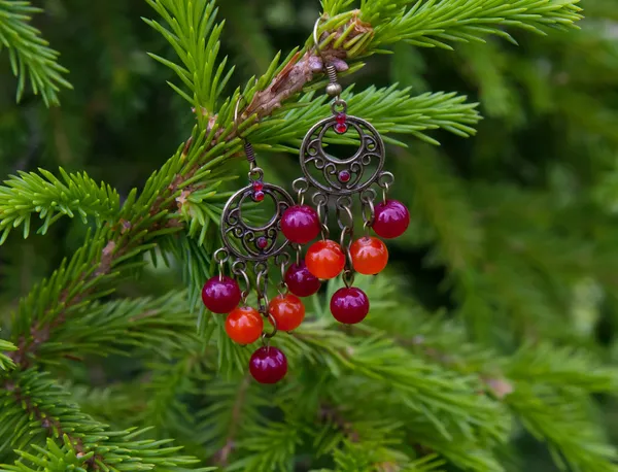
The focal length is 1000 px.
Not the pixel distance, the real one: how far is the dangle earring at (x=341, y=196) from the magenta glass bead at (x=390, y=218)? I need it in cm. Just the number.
1.5

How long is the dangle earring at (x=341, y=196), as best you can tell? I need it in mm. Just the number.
80

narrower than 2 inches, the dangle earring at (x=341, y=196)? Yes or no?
yes

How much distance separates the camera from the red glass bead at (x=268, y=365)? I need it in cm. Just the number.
26.4

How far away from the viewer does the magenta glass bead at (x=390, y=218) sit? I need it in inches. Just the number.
10.3

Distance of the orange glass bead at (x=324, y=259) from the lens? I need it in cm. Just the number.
25.8

